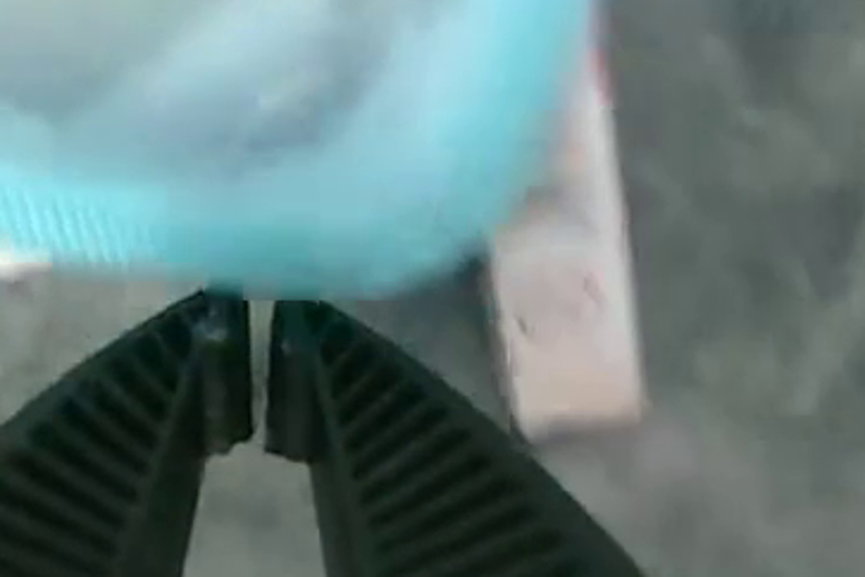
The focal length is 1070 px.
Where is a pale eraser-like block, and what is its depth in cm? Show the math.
Location: (561, 261)
Edge pixels: (492, 256), (627, 241)
Size in the image = √((627 - 492)² + (256 - 241)²) = 136 px
Real size ≈ 1.6 cm
Depth = focal length · real size / size in the image = 1070 · 1.6 / 136 = 12.6 cm
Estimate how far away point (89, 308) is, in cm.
13.8
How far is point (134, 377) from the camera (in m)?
0.110
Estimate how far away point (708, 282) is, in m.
0.144
